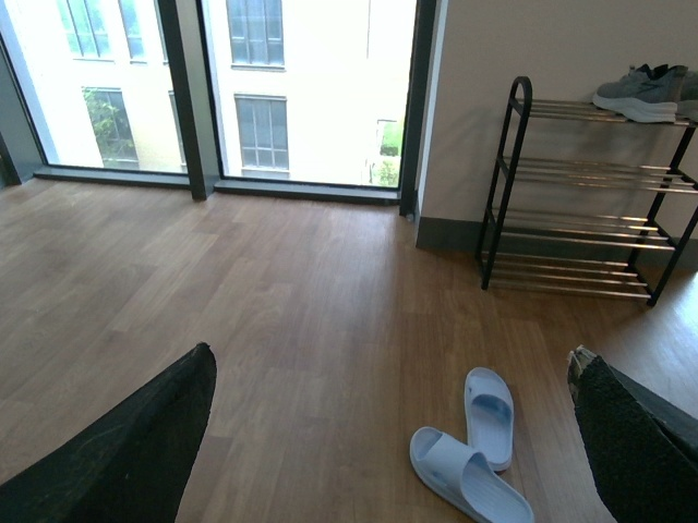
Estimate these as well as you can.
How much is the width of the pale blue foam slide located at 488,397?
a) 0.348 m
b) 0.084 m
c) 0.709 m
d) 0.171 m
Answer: b) 0.084 m
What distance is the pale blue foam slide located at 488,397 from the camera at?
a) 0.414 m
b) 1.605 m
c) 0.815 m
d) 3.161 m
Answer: c) 0.815 m
